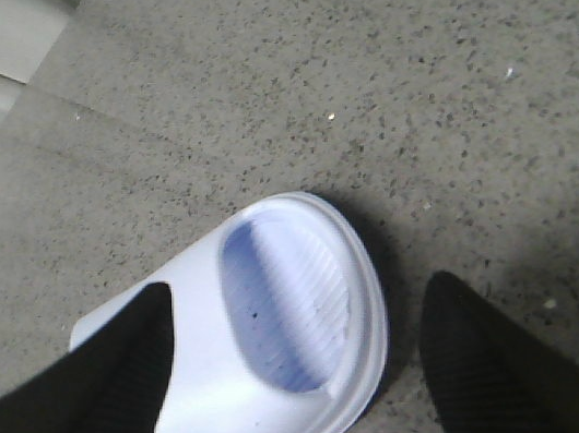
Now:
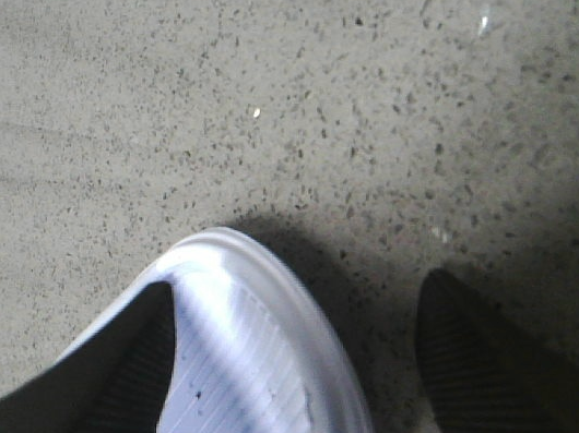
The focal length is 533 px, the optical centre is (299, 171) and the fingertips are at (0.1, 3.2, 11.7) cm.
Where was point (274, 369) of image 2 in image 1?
[322, 290]
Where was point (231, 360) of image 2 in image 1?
[288, 286]
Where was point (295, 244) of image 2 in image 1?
[348, 212]
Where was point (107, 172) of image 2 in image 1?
[198, 150]
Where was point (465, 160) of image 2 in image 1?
[481, 163]
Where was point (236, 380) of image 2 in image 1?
[292, 298]
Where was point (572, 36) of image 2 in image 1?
[565, 88]
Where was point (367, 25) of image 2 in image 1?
[427, 63]
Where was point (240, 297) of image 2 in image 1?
[306, 239]
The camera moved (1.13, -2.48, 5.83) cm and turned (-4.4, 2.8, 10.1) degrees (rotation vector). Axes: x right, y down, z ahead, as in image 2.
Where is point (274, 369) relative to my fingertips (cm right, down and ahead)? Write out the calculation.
Same point in image 1: (322, 290)
Lens distortion: small
With the camera's turn undone = (322, 290) rotated by (4.4, -2.8, -10.1) degrees = (313, 244)
Parallax in y = 244 - 369 = -125 px
Pixels from centre = 244 - 171 = 73 px
Depth = (focal length * move down - pixels from centre * move ahead) / parallax = (533 * (-2.48) - 73 * 5.83) / (-125) = (-1321.84 - 425.59) / (-125) = -1747.43 / (-125) = 14.0 cm
Right of the camera = (x - centre x) * depth / focal length = (274 - 299) * 14.0 / 533 = -0.7 cm
Down from the camera = (y - centre y) * depth / focal length = (369 - 171) * 14.0 / 533 = 5.2 cm
Offset = (right, down, depth) - fingertips = (-0.7, 5.2, 14.0) - (0.1, 3.2, 11.7) = (-0.8, 2.0, 2.3) cm
Between the fingers? no
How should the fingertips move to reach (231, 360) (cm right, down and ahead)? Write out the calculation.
Same point in image 1: (288, 286)
Lens distortion: small
With the camera's turn undone = (288, 286) rotated by (4.4, -2.8, -10.1) degrees = (279, 247)
Parallax in y = 247 - 360 = -113 px
Pixels from centre = 247 - 171 = 76 px
Depth = (focal length * move down - pixels from centre * move ahead) / parallax = (533 * (-2.48) - 76 * 5.83) / (-113) = (-1321.84 - 443.08) / (-113) = -1764.92 / (-113) = 15.6 cm
Right of the camera = (x - centre x) * depth / focal length = (231 - 299) * 15.6 / 533 = -2.0 cm
Down from the camera = (y - centre y) * depth / focal length = (360 - 171) * 15.6 / 533 = 5.5 cm
Offset = (right, down, depth) - fingertips = (-2.0, 5.5, 15.6) - (0.1, 3.2, 11.7) = (-2.1, 2.3, 3.9) cm
Between the fingers? no
